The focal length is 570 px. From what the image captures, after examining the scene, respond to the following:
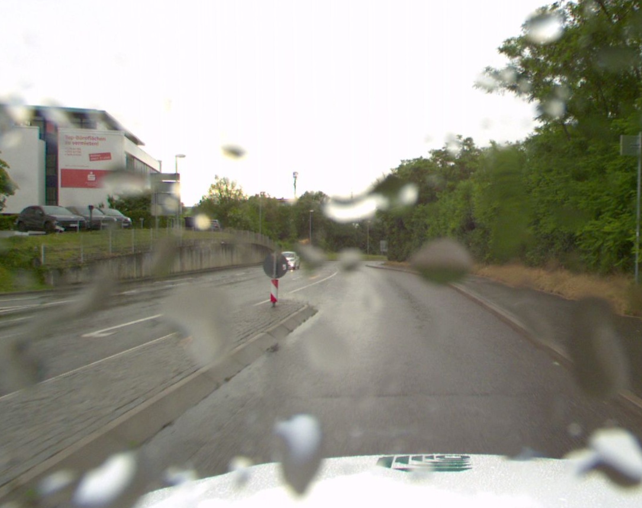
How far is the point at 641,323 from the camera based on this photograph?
8.98 meters

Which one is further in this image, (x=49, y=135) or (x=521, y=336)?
(x=49, y=135)

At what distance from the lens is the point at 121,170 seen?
62.7 meters

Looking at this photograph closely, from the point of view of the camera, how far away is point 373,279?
87.6 feet

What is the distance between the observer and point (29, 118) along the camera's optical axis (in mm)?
64188

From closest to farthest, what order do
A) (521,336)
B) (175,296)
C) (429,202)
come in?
(521,336), (175,296), (429,202)

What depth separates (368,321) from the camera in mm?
11335

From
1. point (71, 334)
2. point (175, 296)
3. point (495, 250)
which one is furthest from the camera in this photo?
point (495, 250)

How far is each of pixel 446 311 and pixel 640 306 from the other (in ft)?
13.8

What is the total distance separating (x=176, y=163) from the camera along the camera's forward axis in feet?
132

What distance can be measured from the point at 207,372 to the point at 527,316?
245 inches

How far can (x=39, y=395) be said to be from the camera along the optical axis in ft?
19.9

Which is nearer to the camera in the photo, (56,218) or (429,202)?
(56,218)

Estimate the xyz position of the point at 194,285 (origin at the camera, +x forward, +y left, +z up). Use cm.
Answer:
(1356, 269, -69)

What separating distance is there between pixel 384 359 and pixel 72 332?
6743mm

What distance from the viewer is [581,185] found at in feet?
49.8

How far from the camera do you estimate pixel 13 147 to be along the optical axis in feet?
201

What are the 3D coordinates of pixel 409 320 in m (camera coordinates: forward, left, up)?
(11.32, -1.82, -1.30)

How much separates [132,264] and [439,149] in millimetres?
29198

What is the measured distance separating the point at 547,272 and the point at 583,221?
4086 mm

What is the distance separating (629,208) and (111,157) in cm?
5794

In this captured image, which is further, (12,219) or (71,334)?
(12,219)

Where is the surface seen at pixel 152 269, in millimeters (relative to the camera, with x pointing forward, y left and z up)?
(35460, 9396, -860)
